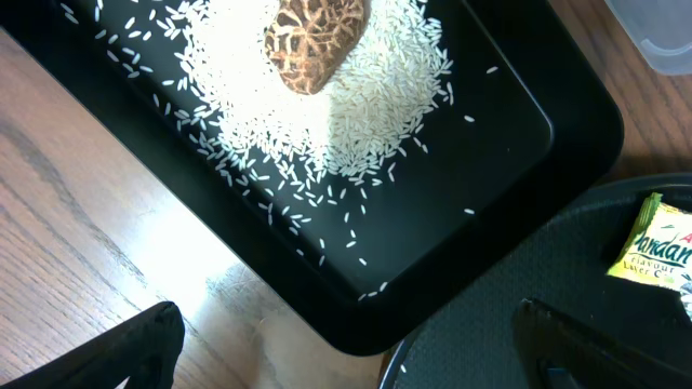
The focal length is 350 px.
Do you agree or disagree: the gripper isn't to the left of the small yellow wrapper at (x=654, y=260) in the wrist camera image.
Disagree
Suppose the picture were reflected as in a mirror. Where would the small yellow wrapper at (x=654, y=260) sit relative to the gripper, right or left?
Left
